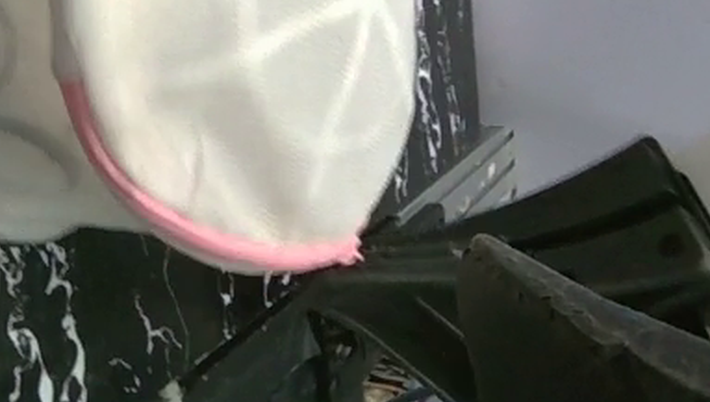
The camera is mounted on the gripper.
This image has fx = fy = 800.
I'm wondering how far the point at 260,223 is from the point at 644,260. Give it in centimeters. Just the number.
12.3
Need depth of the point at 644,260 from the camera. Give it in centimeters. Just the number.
25.6
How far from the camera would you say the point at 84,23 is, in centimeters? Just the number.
13.9
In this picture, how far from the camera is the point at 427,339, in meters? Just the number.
0.279
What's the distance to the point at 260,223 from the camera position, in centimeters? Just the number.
20.1
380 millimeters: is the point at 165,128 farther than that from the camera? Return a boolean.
False
